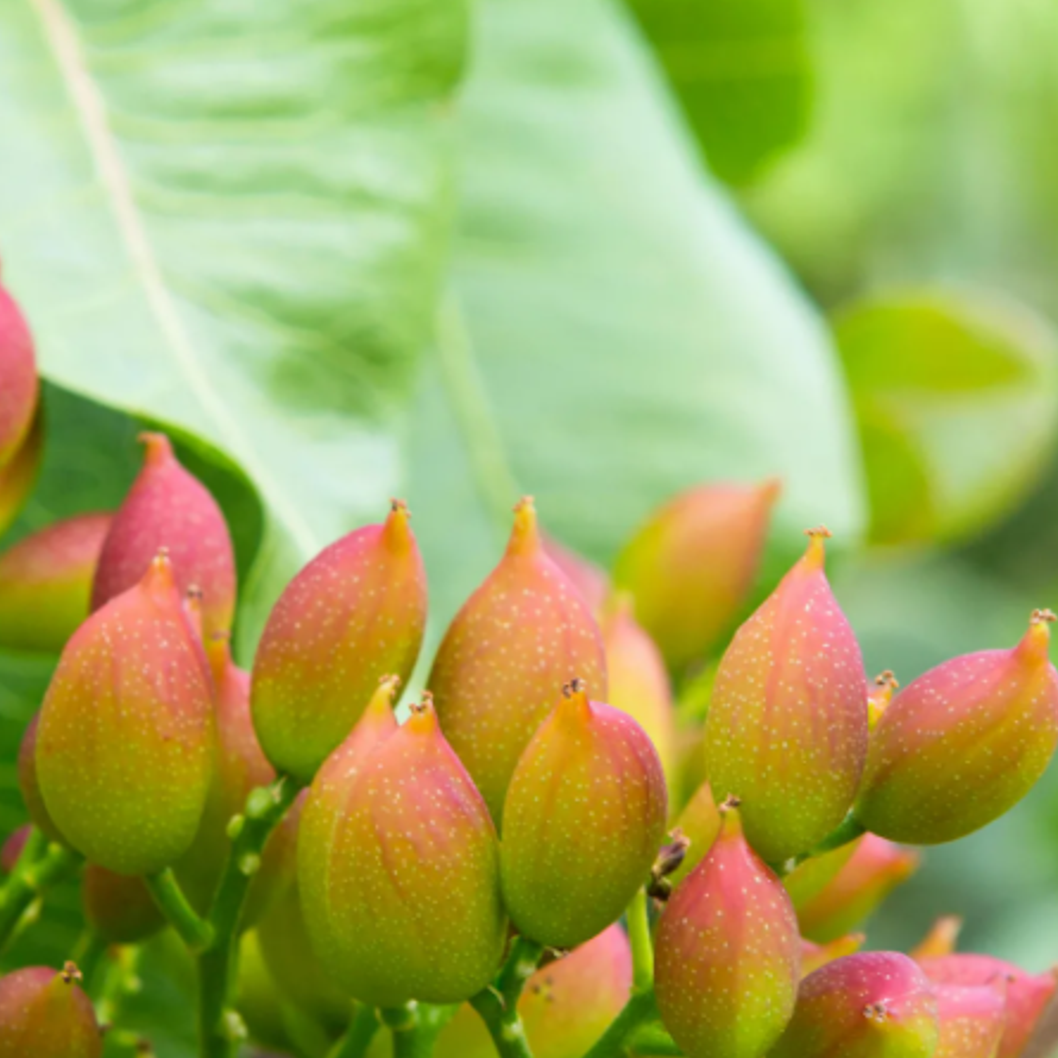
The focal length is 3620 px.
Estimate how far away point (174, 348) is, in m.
0.266
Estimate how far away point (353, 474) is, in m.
0.270
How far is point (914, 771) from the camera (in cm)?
21.7
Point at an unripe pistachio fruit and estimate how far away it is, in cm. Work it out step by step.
Location: (790, 714)
Opposite edges: (776, 868), (816, 531)
Size in pixels = sqrt((816 - 776)^2 + (868 - 531)^2) = 339 px
Actual size ≈ 2.0 cm
Distance = focal length * actual size / size in pixels = 3620 * 2.0 / 339 = 21.4 cm
